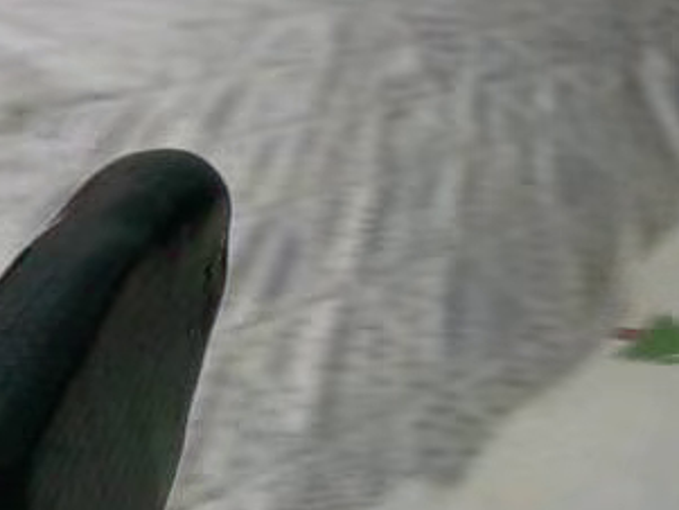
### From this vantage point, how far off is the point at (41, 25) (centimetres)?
88.1cm.

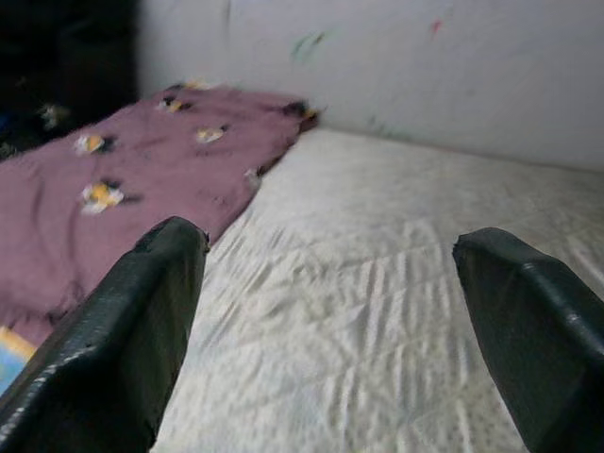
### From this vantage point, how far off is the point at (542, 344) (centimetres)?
6.8cm.

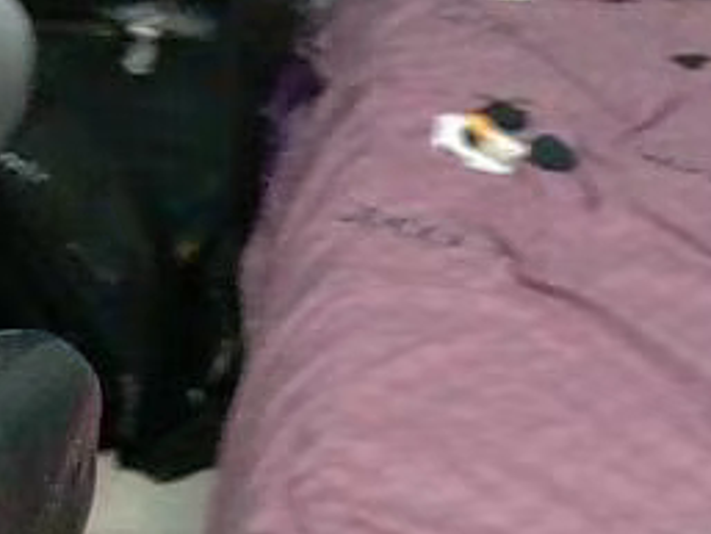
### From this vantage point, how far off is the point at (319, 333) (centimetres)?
71.1cm.

